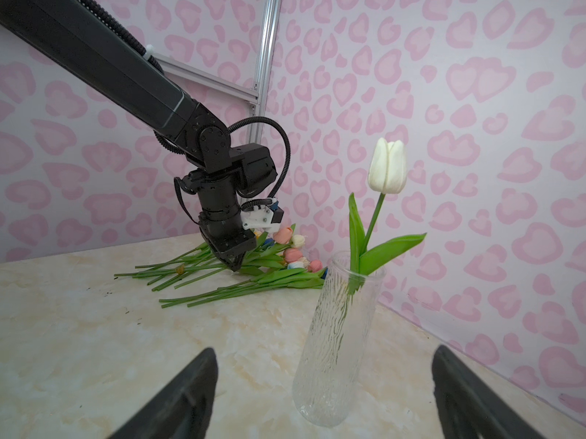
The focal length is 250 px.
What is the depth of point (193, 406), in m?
0.077
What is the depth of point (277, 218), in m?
0.488
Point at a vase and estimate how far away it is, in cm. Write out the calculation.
Position in the image: (324, 386)
Edges: (308, 332), (364, 346)
Size in the image = √((364 - 308)² + (346 - 332)²) = 58 px
Real size ≈ 7.0 cm
Distance from the camera = focal length × real size / size in the image = 250 × 7.0 / 58 = 30.2 cm
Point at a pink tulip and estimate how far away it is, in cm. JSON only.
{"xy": [292, 253], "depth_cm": 61.7}
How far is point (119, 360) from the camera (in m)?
0.324
